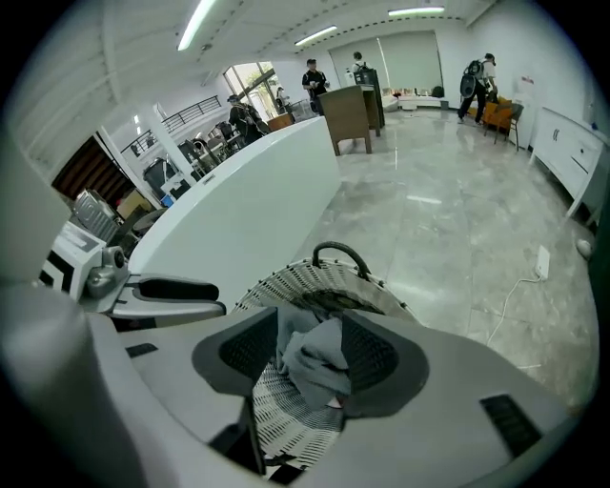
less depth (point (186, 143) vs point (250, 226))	Point (250, 226).
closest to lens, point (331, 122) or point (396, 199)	Point (396, 199).
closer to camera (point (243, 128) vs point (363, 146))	Point (363, 146).
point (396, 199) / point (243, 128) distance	3.28 m.
